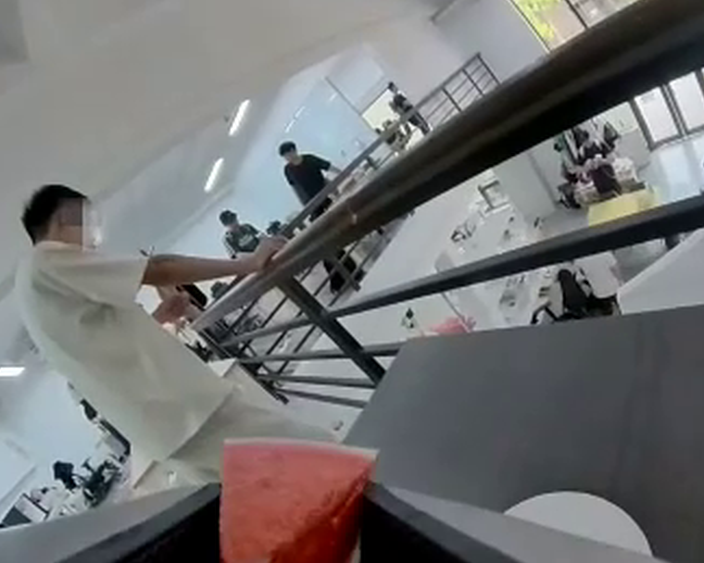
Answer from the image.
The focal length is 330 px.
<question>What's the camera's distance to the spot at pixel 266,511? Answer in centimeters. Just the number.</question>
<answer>8.0</answer>
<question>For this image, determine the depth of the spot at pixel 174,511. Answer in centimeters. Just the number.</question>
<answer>6.6</answer>
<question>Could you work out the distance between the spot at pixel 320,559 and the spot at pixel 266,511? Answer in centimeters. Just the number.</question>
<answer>2.3</answer>
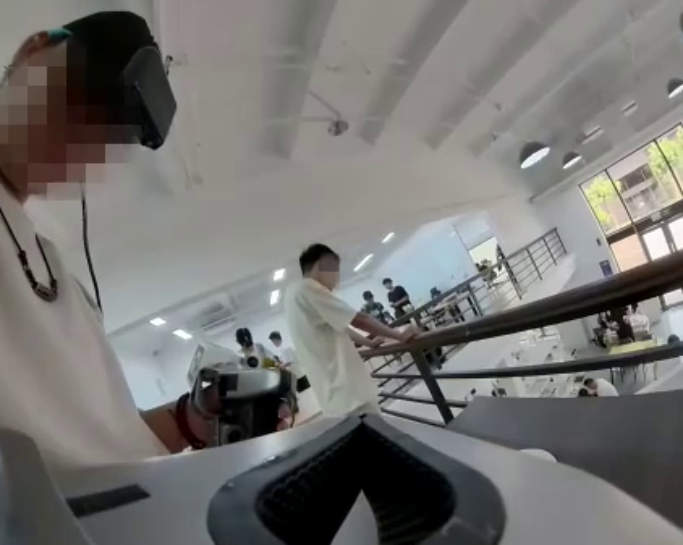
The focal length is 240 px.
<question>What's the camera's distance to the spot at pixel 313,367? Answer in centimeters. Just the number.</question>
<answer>91.9</answer>
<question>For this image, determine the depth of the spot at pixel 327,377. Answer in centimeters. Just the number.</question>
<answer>88.4</answer>
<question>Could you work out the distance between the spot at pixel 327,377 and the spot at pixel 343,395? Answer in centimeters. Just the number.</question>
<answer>9.4</answer>
